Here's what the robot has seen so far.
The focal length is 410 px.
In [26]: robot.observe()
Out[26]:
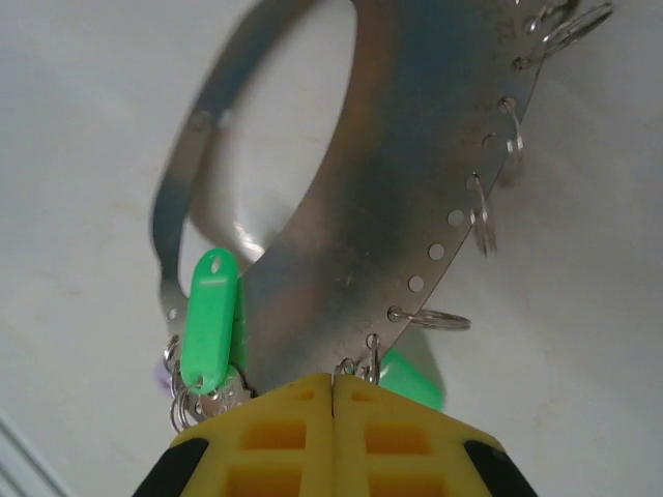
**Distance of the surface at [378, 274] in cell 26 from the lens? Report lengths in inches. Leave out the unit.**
4.3

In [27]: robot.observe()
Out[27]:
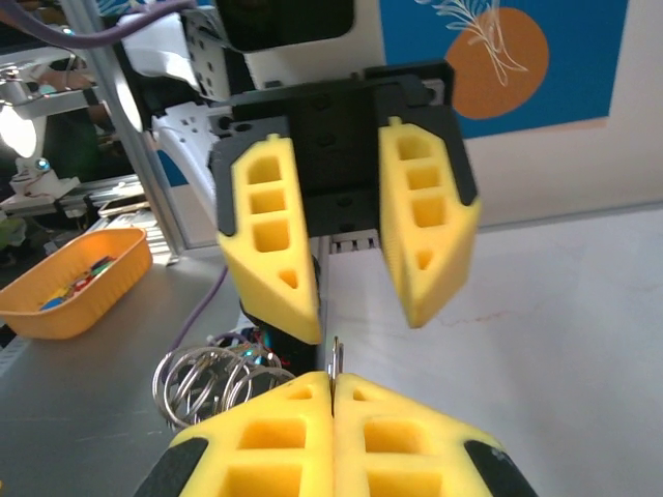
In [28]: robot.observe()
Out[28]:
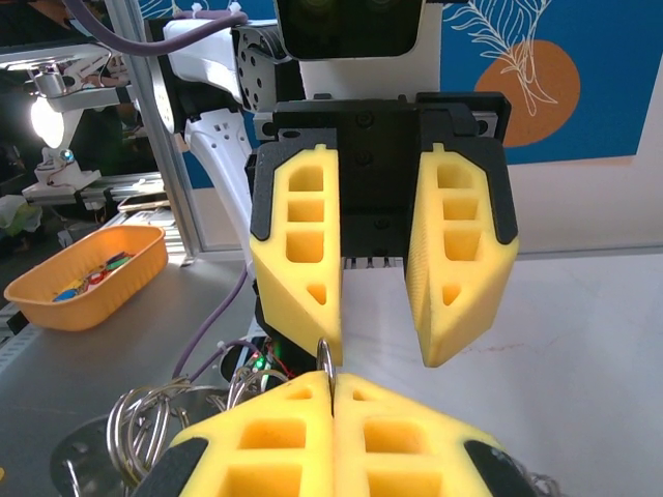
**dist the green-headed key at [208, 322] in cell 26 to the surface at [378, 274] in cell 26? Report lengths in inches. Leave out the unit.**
2.4

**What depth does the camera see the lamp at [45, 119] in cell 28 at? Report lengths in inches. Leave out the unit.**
33.4

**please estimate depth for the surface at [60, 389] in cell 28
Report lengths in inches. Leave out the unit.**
20.1

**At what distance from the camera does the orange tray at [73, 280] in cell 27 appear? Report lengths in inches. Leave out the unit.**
29.0

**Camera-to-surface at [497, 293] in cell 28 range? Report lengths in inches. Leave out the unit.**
4.3

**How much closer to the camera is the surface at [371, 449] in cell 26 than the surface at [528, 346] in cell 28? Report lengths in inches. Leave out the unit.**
16.7

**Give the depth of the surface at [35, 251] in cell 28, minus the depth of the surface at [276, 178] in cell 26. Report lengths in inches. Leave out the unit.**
101.3

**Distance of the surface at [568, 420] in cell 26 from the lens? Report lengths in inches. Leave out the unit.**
5.7

